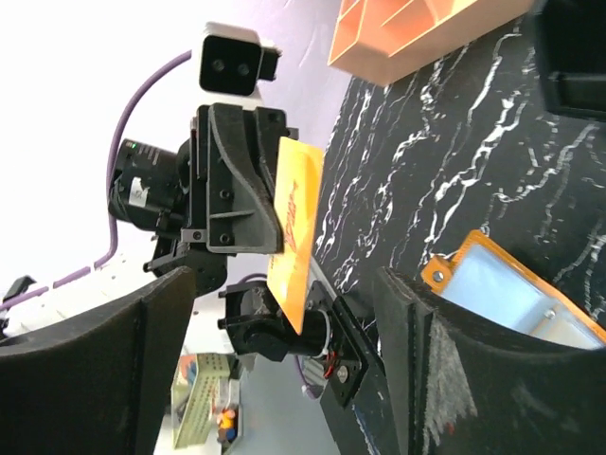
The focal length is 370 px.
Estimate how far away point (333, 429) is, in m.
0.45
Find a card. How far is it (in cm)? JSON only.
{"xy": [295, 227], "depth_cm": 17.6}
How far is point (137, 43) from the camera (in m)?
0.58
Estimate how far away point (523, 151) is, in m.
0.29
